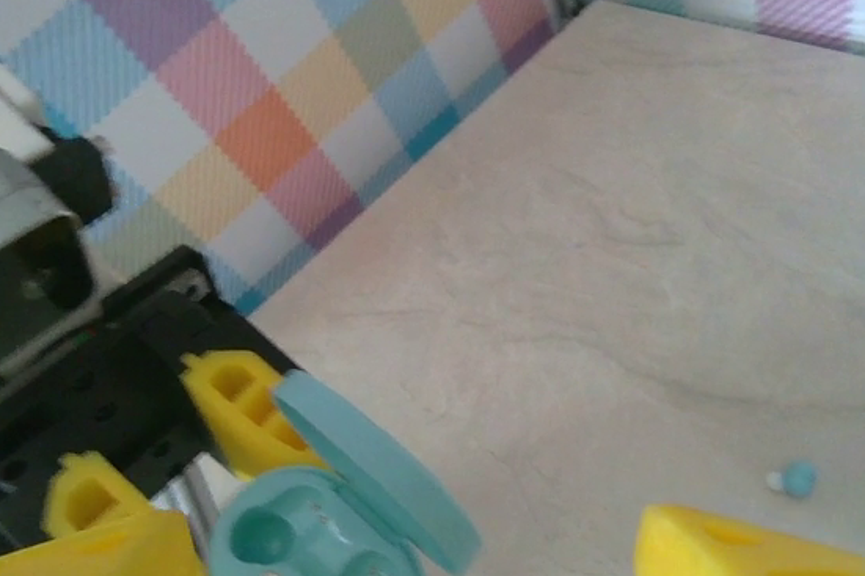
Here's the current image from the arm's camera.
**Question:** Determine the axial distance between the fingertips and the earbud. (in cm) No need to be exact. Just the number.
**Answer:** 22

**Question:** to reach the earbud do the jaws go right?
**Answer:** Yep.

